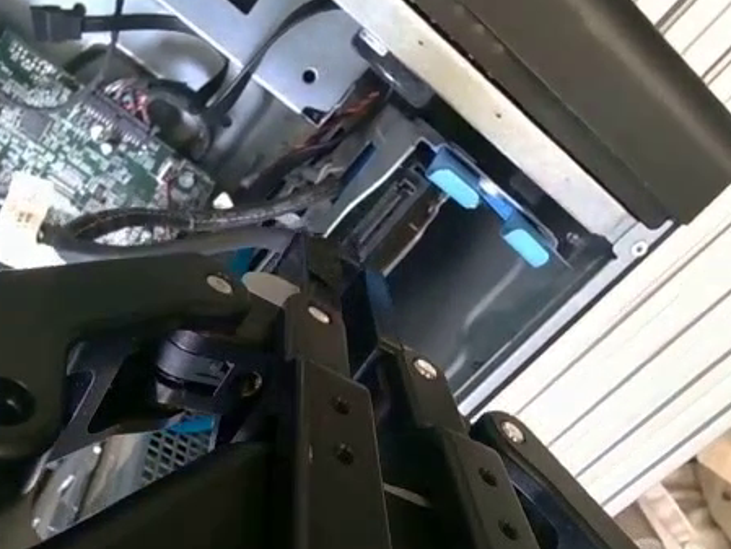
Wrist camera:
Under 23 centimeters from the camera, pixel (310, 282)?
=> yes
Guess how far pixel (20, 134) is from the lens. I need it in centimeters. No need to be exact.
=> 30 centimeters, roughly.
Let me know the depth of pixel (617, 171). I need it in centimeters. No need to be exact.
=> Roughly 18 centimeters from the viewpoint.
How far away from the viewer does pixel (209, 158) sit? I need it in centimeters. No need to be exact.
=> The depth is 32 centimeters.
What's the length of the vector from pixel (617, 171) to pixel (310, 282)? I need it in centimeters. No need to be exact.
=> Just about 10 centimeters.
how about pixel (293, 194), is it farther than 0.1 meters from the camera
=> yes
